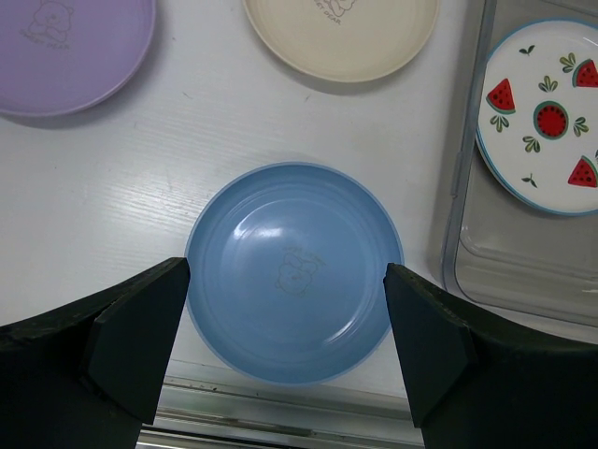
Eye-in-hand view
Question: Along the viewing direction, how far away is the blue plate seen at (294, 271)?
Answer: roughly 346 mm

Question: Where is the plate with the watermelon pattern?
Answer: It is in the grey tray.

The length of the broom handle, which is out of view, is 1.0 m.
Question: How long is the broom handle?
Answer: 1.0 m

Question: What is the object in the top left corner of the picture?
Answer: A purple plate

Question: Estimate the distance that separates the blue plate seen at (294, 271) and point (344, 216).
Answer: roughly 70 mm

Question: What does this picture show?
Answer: A gripper's two dark fingers are on either side of a blue plate on a white surface, with a purple plate, a cream plate and a grey tray holding a watermelon-patterned plate nearby.

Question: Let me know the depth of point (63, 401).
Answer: roughly 73 mm

